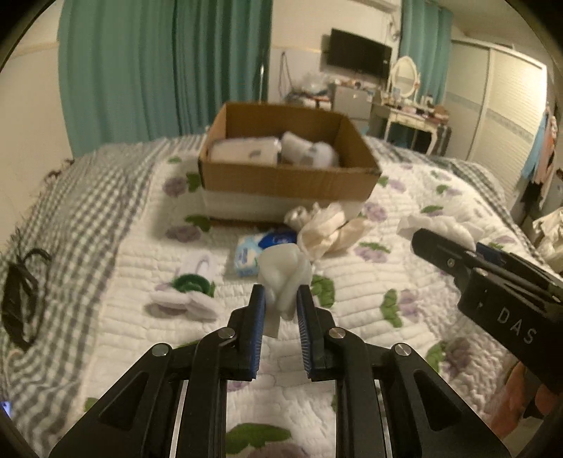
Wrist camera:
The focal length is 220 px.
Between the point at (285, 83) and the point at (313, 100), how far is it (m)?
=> 0.46 metres
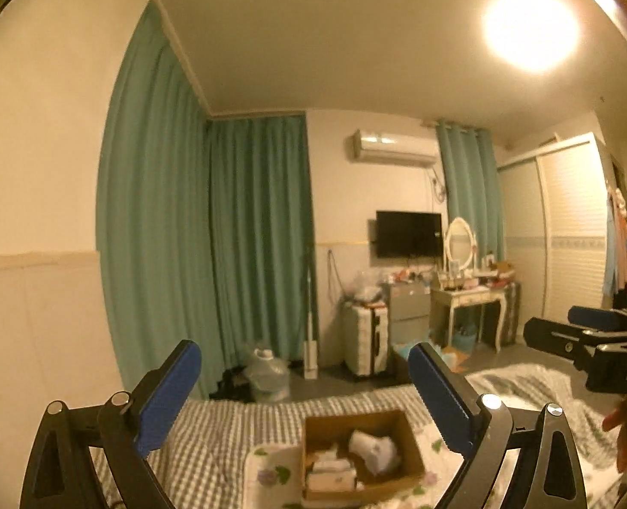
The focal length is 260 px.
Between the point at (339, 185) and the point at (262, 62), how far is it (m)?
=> 1.28 metres
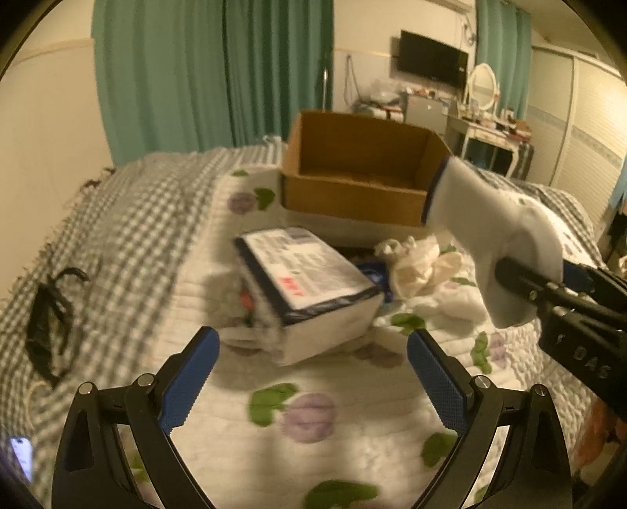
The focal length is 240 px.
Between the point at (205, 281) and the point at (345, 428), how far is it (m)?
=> 0.19 metres
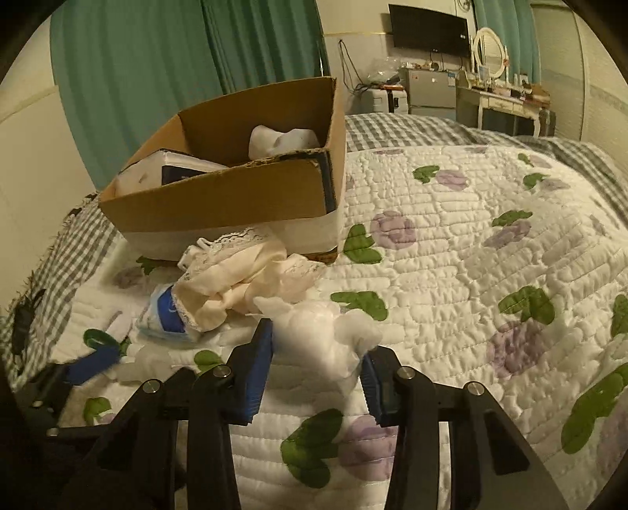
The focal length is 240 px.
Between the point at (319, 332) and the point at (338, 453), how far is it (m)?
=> 0.07 metres
